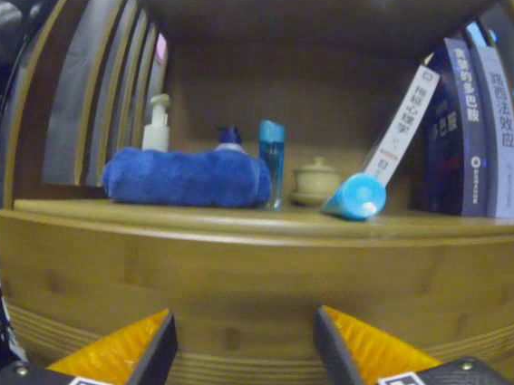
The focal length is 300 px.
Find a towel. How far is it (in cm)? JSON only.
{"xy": [186, 178], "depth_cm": 27.5}
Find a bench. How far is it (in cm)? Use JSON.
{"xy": [476, 226], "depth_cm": 16.8}
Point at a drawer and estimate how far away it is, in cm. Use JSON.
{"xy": [286, 289], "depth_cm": 15.5}
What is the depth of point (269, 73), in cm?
51.8
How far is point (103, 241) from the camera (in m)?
0.16
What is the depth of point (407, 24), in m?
0.38
